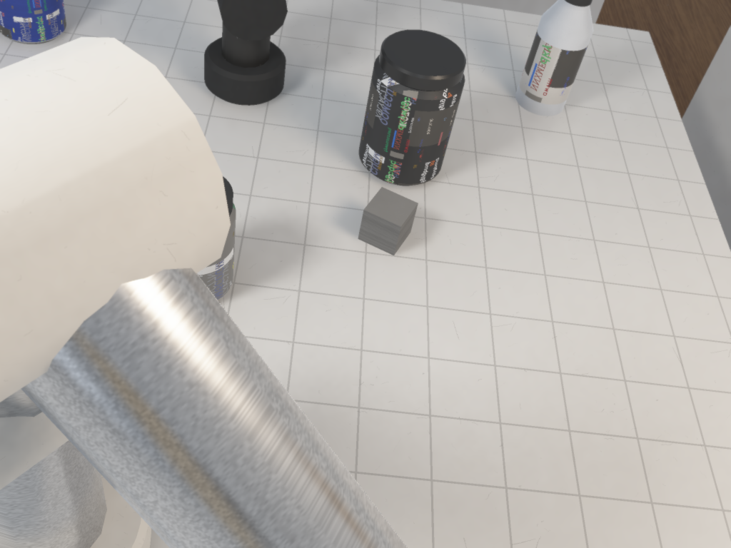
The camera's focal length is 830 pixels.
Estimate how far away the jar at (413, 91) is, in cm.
72.4
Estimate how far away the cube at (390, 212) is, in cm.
69.9
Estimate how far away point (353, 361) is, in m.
0.628
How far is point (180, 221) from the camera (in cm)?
25.6
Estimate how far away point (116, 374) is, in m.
0.251
